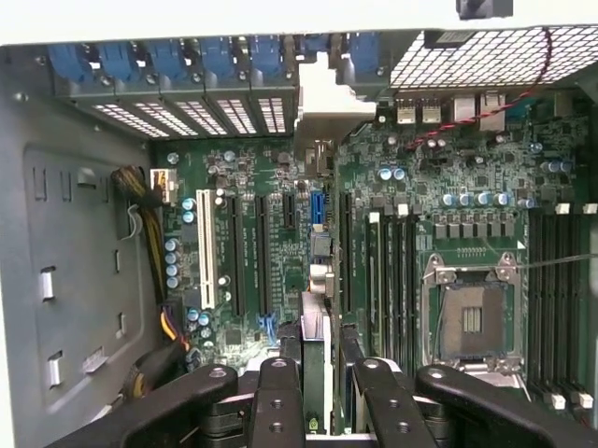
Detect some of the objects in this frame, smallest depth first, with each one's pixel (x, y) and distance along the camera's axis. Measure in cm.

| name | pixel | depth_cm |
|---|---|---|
| black plastic part | [122, 427] | 7.6 |
| black plastic part | [509, 420] | 8.1 |
| black plastic part | [277, 411] | 8.1 |
| red wire | [548, 35] | 14.9 |
| black cable bundle | [129, 180] | 20.4 |
| black plastic part | [289, 203] | 26.4 |
| black plastic part | [346, 198] | 26.5 |
| black plastic part | [262, 210] | 26.7 |
| black plastic part | [236, 285] | 27.3 |
| green computer motherboard | [434, 234] | 27.4 |
| black plastic part | [396, 284] | 27.5 |
| black plastic part | [408, 359] | 27.9 |

